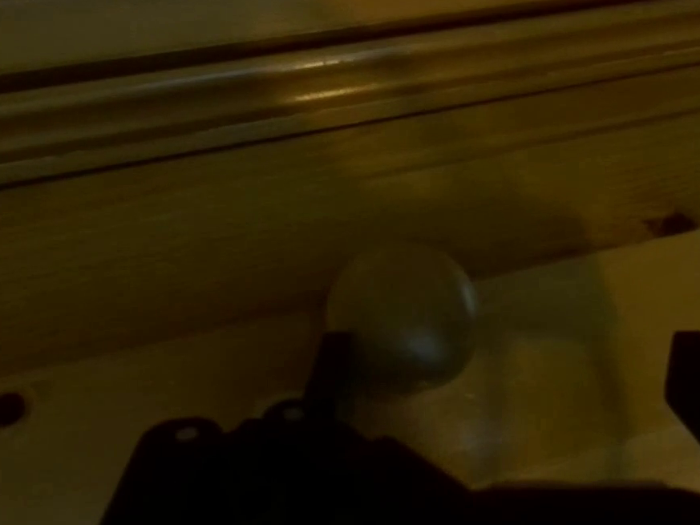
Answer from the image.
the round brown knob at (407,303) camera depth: 16.3 cm.
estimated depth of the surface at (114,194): 19.3 cm.
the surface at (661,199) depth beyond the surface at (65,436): 4.1 cm.
